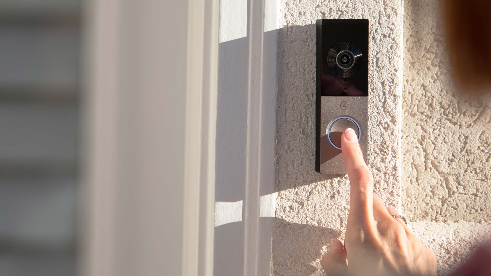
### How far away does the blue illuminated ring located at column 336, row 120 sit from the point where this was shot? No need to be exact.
260 mm

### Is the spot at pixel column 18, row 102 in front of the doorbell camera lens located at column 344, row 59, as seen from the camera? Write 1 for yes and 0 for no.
1

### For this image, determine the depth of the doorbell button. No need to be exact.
261 mm

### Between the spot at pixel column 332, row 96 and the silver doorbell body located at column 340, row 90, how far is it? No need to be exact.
8 mm

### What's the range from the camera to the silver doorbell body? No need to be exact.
258 mm

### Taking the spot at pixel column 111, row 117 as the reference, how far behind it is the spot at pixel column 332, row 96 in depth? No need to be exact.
119 mm

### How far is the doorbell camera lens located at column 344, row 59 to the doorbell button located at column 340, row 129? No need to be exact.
57 mm

